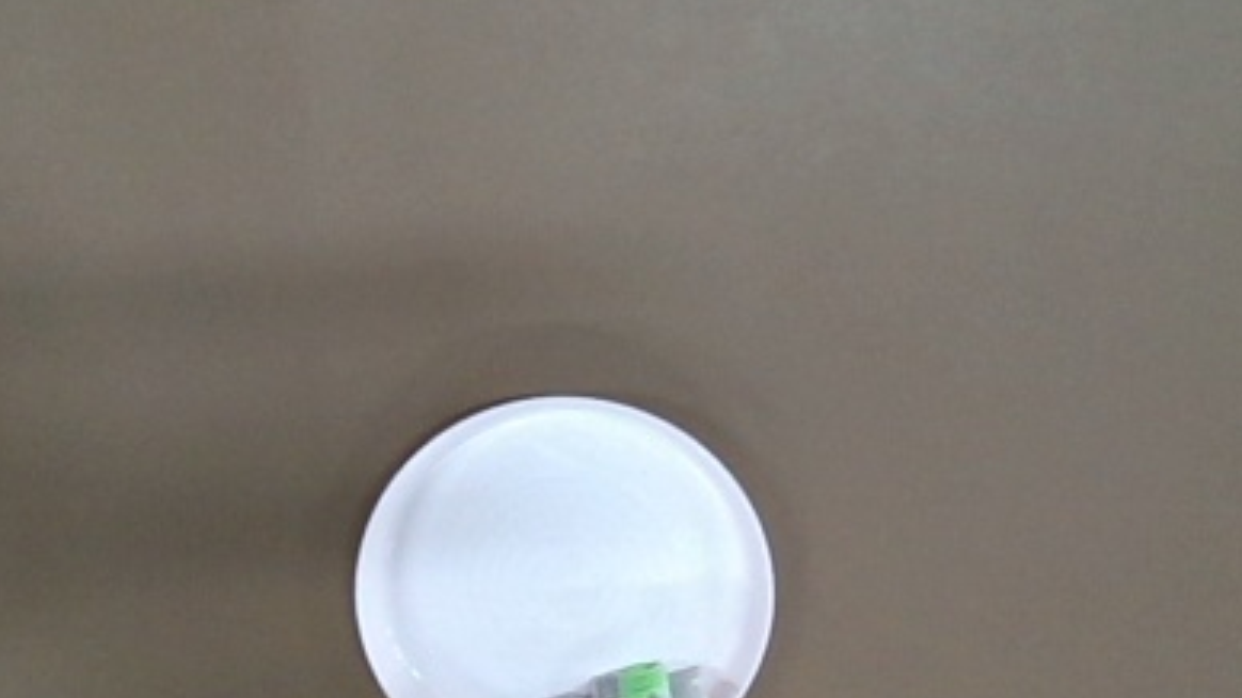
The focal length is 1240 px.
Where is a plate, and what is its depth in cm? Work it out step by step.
Position in the image: (564, 545)
Opposite edges: (356, 593), (773, 593)
Apparent size = 773 - 356 = 417 px
Actual size ≈ 18.5 cm
Depth = focal length × actual size / apparent size = 1240 × 18.5 / 417 = 55.0 cm
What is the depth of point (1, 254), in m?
0.53
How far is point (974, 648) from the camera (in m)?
0.57
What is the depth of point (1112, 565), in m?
0.56
